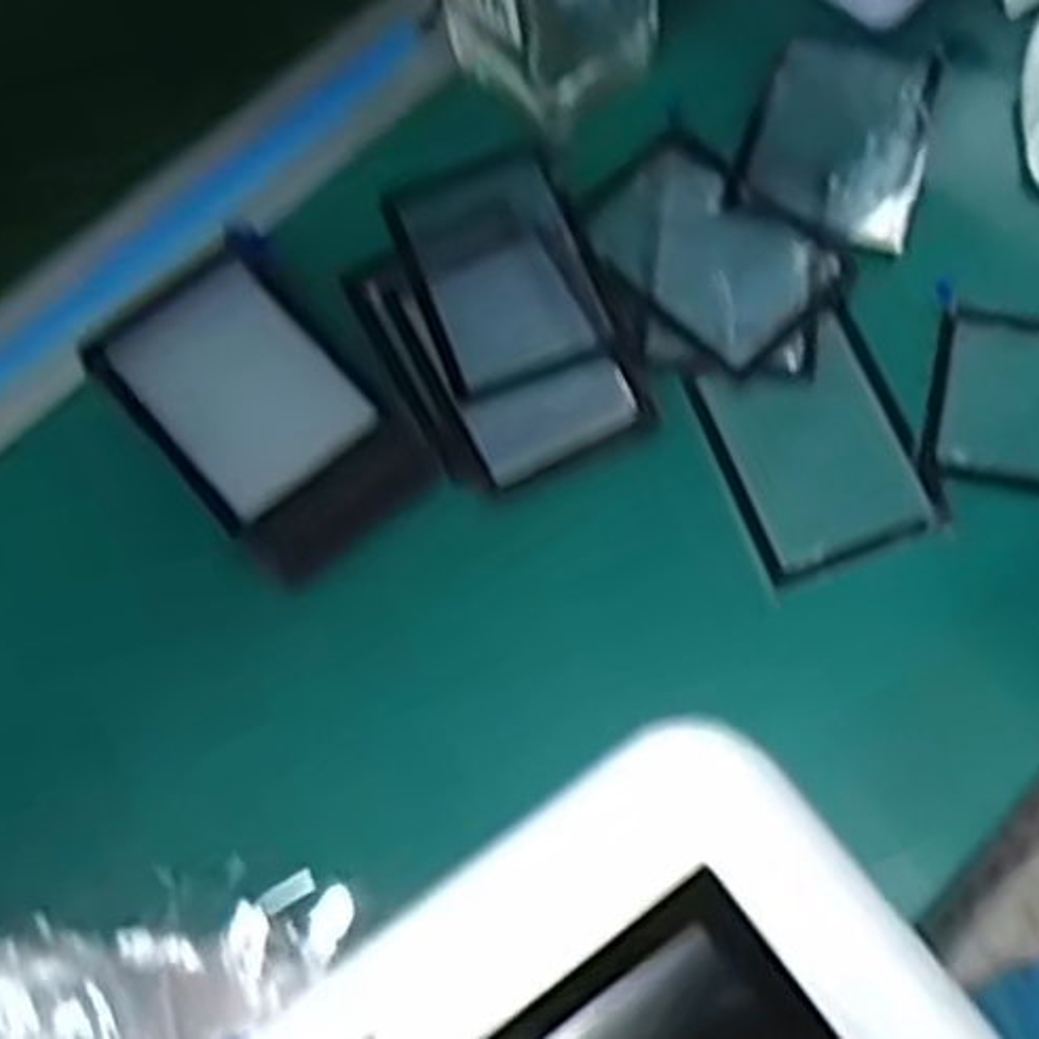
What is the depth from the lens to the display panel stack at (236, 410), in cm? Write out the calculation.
Edges: (164, 288), (363, 539)
Physical size across the view ≈ 9.4 cm
Apparent size = √((363 - 164)² + (539 - 288)²) = 320 px
Focal length ≈ 1430 px
Distance from the camera = focal length · physical size / apparent size = 1430 · 9.4 / 320 = 42.0 cm
